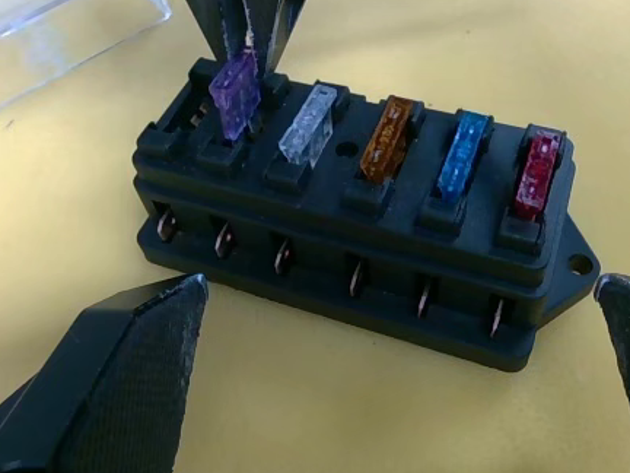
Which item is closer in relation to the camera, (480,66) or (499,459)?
(499,459)

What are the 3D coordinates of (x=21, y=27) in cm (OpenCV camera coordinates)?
(-9.1, -6.5, 18.8)

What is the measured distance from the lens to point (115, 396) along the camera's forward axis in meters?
0.069

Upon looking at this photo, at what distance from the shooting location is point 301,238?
126mm

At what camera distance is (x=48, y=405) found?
2.47 inches

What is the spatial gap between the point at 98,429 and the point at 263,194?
0.069 m

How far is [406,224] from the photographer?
0.117m

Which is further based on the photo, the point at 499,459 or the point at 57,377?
the point at 499,459

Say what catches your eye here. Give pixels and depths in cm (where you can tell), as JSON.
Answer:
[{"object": "black fuse box", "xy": [363, 243], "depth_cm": 12.2}, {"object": "clear cover", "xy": [15, 22]}]

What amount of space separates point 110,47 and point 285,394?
138 mm

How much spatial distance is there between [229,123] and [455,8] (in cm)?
11.7

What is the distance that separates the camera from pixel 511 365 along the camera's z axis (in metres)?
0.120

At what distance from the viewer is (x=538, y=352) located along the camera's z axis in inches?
5.08

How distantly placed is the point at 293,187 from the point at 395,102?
32 millimetres

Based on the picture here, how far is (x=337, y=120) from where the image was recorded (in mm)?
135

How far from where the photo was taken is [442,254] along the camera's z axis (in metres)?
0.115

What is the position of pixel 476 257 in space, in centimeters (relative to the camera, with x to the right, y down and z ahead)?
(3.1, 0.4, 11.2)

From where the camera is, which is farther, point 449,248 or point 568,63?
point 568,63
